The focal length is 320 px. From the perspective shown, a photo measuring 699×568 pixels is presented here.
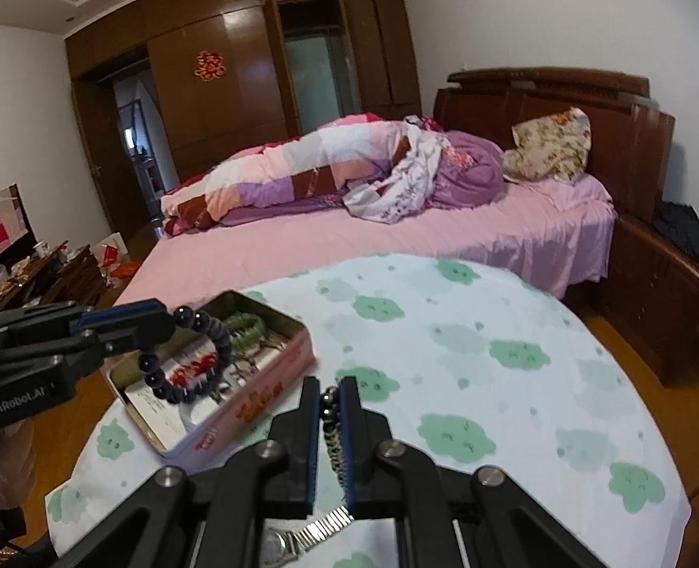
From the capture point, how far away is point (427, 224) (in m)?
0.98

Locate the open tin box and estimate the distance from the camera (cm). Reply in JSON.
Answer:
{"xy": [251, 394], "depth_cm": 26.9}

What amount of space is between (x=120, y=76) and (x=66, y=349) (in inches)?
171.67

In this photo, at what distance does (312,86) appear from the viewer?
3.33 m

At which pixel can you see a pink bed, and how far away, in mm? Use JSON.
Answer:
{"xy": [388, 241], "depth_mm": 905}

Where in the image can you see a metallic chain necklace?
[332,441]

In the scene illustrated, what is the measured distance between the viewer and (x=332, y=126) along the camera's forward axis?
1.09 meters

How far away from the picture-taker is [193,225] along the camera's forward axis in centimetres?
125.7

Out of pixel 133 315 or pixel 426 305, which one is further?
pixel 426 305

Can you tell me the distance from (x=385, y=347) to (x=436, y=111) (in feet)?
8.61

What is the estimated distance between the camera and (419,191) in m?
1.04

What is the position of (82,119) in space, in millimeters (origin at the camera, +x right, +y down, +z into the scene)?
(-2644, -1758, 2096)

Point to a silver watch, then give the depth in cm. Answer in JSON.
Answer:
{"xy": [293, 541], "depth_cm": 17.2}

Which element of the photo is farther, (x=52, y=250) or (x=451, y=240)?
(x=52, y=250)

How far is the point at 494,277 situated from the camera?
40.8 cm

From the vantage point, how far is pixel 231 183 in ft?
3.78

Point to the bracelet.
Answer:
(209,357)

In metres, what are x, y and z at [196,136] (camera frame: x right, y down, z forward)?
(-1.448, -1.464, 2.646)

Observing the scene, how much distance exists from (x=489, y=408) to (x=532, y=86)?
190.2 cm

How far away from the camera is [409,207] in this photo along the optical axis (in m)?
1.03

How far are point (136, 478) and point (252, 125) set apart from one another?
314.9cm

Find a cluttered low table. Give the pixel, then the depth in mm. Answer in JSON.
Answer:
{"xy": [51, 272], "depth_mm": 1381}

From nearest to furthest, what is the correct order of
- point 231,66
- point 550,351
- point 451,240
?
1. point 550,351
2. point 451,240
3. point 231,66
